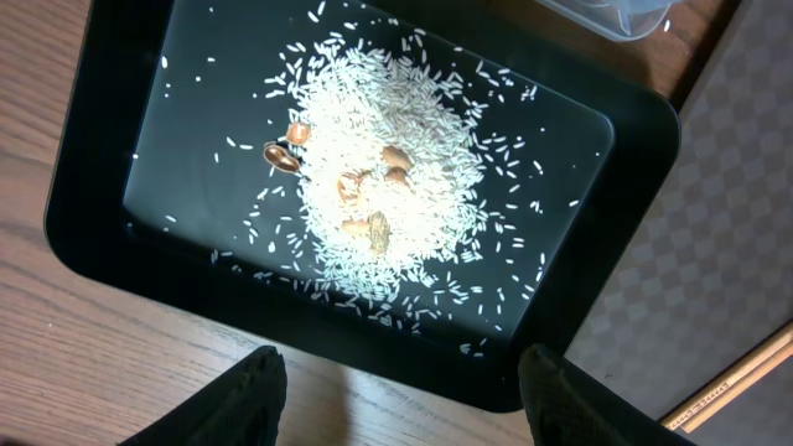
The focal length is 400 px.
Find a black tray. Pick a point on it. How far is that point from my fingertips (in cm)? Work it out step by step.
Where the fingertips would meet: at (395, 366), depth ≈ 9.5 cm
Black tray: at (612, 135), depth ≈ 22.8 cm
Forward = object depth - fingertip depth = 22.8 - 9.5 = 13.3 cm
Right of the fingertips ≈ 12.2 cm
Down from the fingertips ≈ -8.4 cm
Straight-line distance = √(forward² + right² + down²) = √(13.3² + 12.2² + (-8.4)²) = 19.9 cm
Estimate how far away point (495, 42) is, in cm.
20.2
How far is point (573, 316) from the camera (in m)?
0.22
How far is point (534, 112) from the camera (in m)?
0.22
